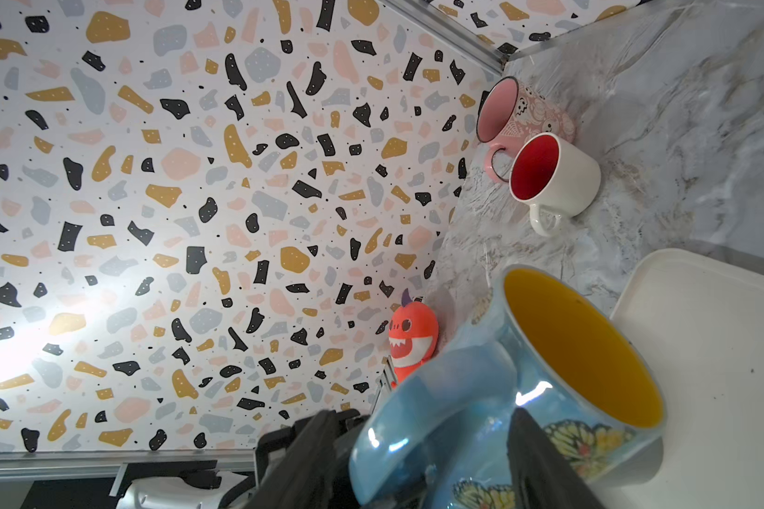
the mug at (584, 443) lateral offset from the gripper axis = 58 mm to the right
depth reading for the mug at (584, 443) = 112 mm
Cam view up-or-down from the tool axis for the mug at (584, 443) = down
